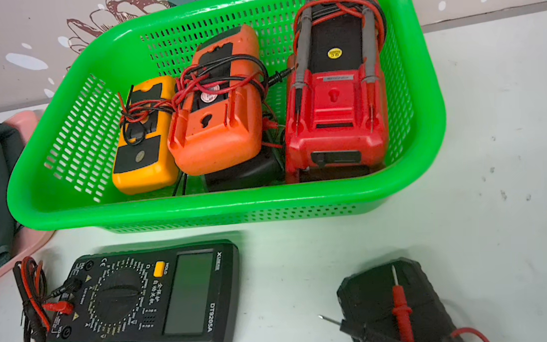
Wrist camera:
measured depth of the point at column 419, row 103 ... 0.240 metres.
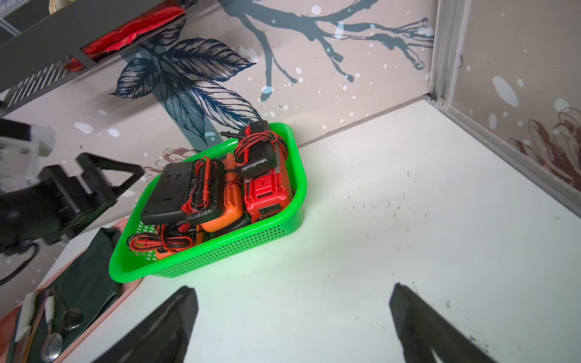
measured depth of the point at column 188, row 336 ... 0.100 metres.
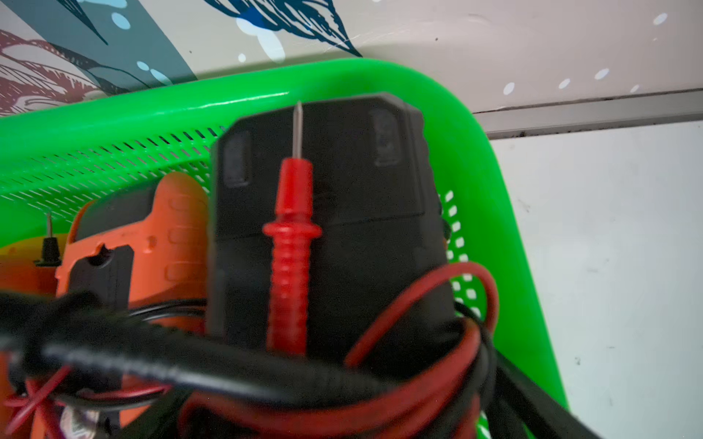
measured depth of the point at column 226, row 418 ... 0.046 metres.
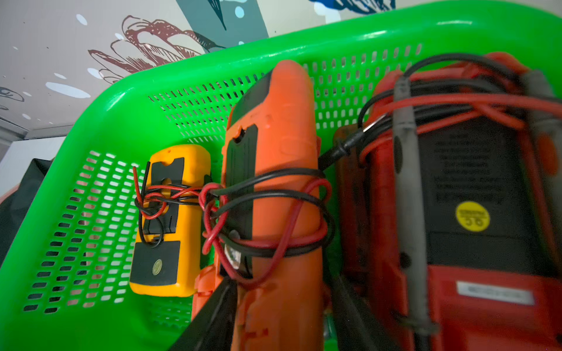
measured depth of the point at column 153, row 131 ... 0.225 metres.
